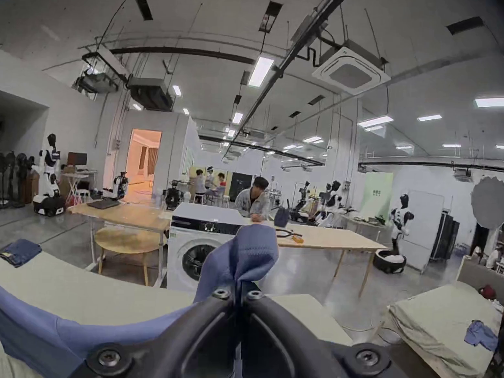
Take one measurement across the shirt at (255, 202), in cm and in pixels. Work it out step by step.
Actual size ≈ 48.4 cm
Opposite edges: (235, 201), (269, 204)
Apparent size = √((269 − 235)² + (204 − 201)²) = 34 px
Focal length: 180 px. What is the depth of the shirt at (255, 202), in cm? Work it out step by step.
Distance = focal length × actual size ÷ apparent size = 180 × 48.4 ÷ 34 = 256.2 cm
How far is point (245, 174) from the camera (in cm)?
790.5
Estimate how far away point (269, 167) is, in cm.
791.8
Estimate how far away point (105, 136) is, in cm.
458.6
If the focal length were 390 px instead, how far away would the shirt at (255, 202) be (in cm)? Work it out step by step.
Distance = focal length × actual size ÷ apparent size = 390 × 48.4 ÷ 34 = 555.2 cm
